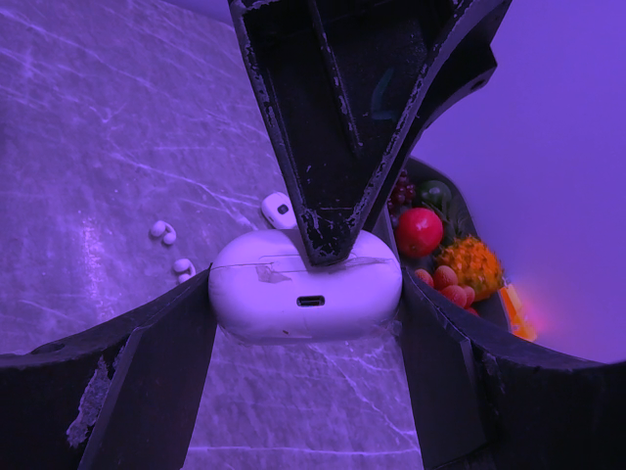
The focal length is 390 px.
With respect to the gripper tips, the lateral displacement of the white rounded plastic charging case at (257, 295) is 0.014 m to the left.
